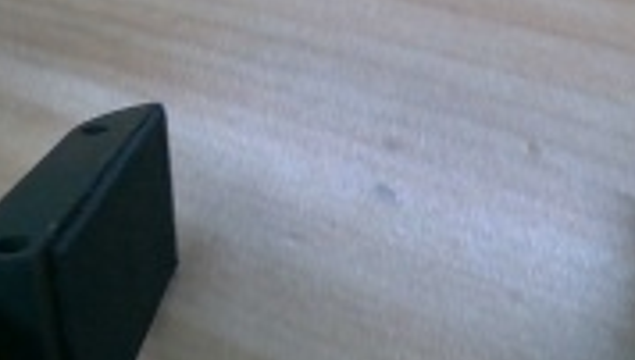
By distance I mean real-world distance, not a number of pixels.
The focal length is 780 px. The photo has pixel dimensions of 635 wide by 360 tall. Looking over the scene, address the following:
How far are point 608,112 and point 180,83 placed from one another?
0.063 meters

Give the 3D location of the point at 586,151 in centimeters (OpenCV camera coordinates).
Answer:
(3.8, -0.4, 10.8)

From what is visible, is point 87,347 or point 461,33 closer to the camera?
point 87,347

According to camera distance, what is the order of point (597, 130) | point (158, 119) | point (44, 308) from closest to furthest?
point (44, 308) < point (158, 119) < point (597, 130)

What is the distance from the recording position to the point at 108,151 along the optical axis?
3.14 inches

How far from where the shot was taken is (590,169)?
0.351 ft

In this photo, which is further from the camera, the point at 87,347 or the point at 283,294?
the point at 283,294

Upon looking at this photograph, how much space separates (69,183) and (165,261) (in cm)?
3.1

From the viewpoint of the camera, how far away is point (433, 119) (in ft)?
0.367

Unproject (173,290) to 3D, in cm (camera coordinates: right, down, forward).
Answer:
(-1.9, 1.4, 10.5)

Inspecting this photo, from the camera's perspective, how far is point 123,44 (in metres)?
0.120

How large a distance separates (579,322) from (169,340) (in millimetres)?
52

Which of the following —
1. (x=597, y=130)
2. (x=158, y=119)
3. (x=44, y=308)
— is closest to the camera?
(x=44, y=308)

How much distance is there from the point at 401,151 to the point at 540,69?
0.99 inches

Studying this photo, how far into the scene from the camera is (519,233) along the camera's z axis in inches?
4.10

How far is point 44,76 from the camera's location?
0.119 metres

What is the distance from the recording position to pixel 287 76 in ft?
0.382

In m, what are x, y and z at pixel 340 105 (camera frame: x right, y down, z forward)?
(0.004, -0.011, 0.114)

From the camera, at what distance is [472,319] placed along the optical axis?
100 mm

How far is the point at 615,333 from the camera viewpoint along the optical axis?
3.85 inches

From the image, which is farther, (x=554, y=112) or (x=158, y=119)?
(x=554, y=112)

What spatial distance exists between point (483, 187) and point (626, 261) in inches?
0.84
